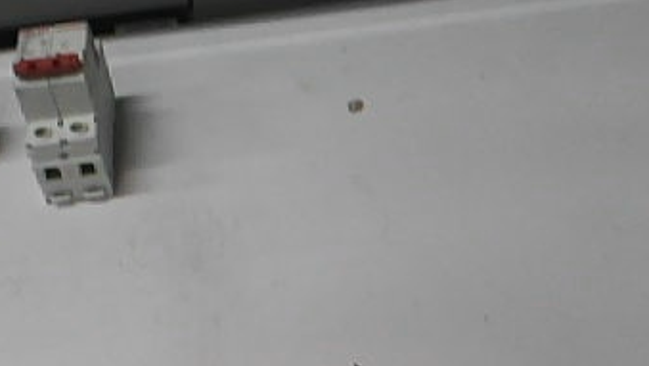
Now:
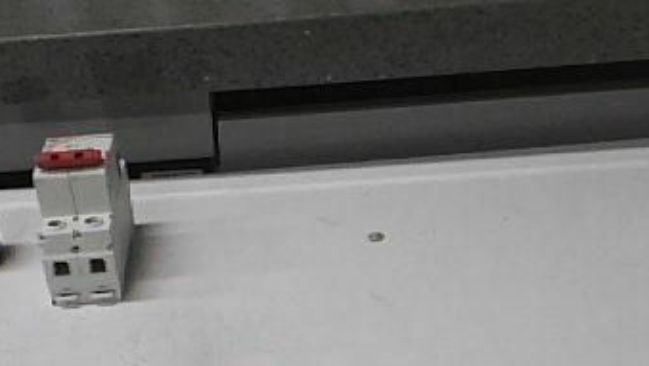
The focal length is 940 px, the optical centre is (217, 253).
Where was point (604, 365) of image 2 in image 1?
[570, 252]
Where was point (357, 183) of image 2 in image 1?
[335, 31]
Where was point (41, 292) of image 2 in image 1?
[33, 188]
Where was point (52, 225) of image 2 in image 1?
[39, 133]
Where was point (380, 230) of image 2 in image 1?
[359, 97]
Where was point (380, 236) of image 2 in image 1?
[360, 104]
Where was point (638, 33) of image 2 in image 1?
out of view
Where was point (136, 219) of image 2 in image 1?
[116, 93]
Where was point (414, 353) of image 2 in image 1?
[395, 246]
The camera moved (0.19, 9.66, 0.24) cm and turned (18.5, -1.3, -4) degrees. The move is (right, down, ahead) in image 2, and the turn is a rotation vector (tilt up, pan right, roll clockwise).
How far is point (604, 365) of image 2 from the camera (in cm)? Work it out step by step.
Match in image 1: (570, 252)
Lens distortion: small
Without the rotation = (570, 252) rotated by (-18.5, 1.3, 4) degrees = (604, 596)
Disparity in y = 596 - 365 = 231 px
Pixels from centre = 596 - 253 = 343 px
Depth = (focal length × move down - pixels from centre × move ahead) / disparity = (940 × 9.66 - 343 × 0.24) / 231 = (9080.4 - 82.32) / 231 = 8998.08 / 231 = 39.0 cm
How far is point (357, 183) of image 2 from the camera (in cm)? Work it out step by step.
Match in image 1: (335, 31)
Lens distortion: small
Without the rotation = (335, 31) rotated by (-18.5, 1.3, 4) degrees = (359, 348)
Disparity in y = 348 - 183 = 165 px
Pixels from centre = 348 - 253 = 95 px
Depth = (focal length × move down - pixels from centre × move ahead) / disparity = (940 × 9.66 - 95 × 0.24) / 165 = (9080.4 - 22.8) / 165 = 9057.6 / 165 = 54.9 cm
